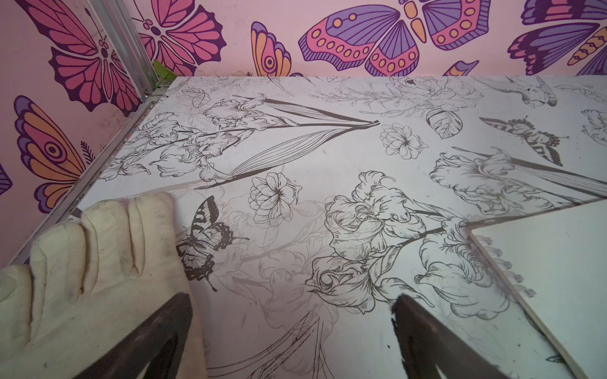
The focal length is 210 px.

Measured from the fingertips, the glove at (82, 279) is 16.1 cm away.
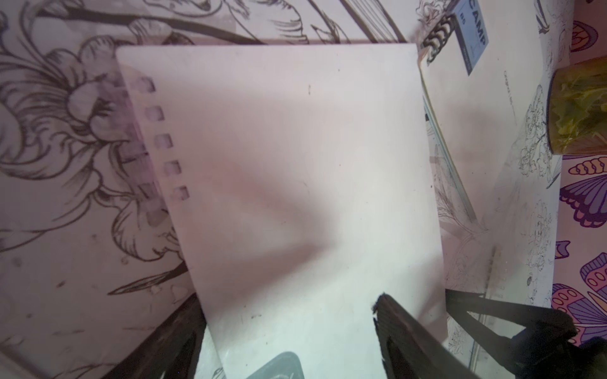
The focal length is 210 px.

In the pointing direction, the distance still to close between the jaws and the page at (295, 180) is 3.7 cm.
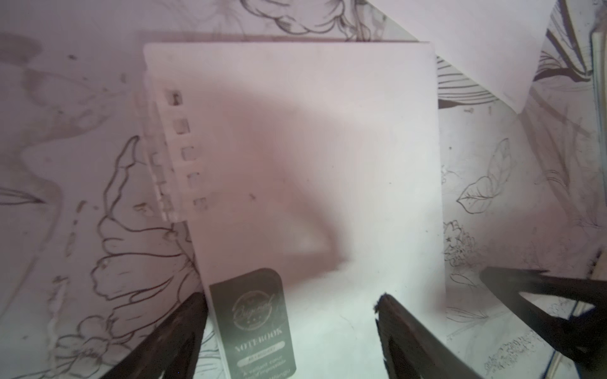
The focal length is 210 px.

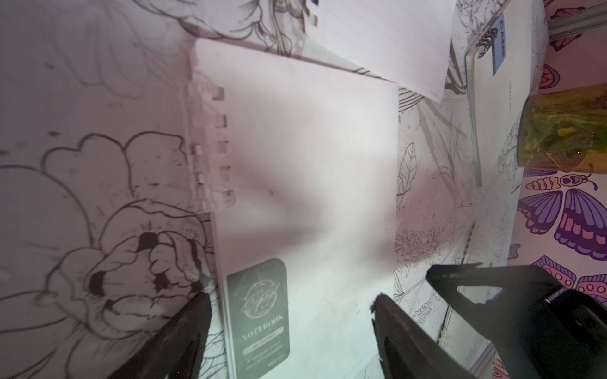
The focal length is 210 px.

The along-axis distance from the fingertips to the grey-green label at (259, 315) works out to 1.0 cm.
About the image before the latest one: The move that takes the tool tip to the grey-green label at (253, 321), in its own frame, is 2.0 cm left, 1.4 cm down and 0.2 cm forward.
